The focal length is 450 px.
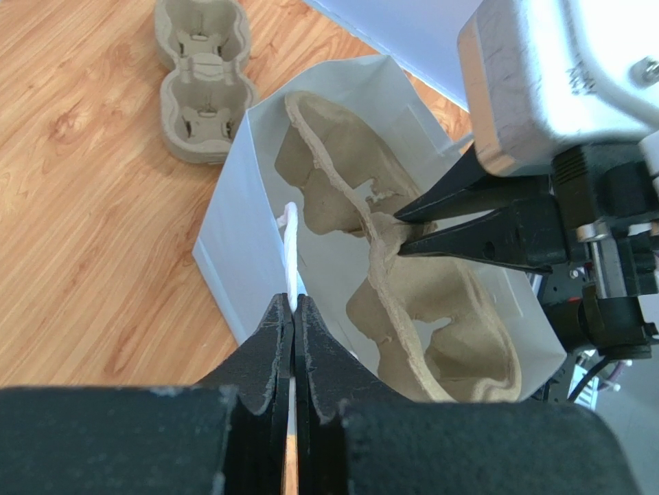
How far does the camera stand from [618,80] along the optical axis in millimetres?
86

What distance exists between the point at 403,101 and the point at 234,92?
0.264m

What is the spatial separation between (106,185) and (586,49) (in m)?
0.474

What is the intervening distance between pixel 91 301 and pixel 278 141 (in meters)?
0.273

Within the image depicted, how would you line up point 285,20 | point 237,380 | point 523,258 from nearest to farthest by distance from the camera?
point 237,380 < point 523,258 < point 285,20

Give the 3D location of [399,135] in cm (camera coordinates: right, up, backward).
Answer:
(4.7, 7.5, -30.6)

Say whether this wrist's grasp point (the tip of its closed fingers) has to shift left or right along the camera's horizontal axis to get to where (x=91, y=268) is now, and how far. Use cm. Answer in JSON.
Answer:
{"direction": "left", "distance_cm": 22.8}

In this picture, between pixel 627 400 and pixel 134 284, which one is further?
pixel 627 400

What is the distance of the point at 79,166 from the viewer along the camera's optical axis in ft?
1.502

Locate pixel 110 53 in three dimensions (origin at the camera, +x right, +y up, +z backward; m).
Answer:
(-0.261, 0.231, -0.511)

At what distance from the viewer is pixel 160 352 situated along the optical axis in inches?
16.93

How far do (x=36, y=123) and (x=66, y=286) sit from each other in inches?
7.29

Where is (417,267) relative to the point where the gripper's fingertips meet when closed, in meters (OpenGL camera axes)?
(0.062, 0.009, -0.110)

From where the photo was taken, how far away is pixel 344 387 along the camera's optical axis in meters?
0.076

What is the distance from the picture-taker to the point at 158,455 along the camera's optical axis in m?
0.029

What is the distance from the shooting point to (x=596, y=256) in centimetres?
14.2

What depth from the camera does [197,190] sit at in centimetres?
49.6

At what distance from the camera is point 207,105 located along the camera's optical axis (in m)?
0.499

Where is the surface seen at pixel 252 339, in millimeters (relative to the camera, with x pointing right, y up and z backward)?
(-18, -21, -101)

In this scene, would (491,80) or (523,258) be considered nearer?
(491,80)

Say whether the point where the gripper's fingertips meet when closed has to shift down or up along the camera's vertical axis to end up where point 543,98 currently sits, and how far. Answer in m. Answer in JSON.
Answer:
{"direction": "up", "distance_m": 0.049}

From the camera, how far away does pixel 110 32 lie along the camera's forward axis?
51.9 centimetres

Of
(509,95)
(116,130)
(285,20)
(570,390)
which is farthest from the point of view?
(285,20)

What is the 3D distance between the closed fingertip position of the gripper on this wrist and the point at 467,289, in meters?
0.141

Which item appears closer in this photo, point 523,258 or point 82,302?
point 523,258

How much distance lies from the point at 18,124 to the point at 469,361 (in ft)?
1.619
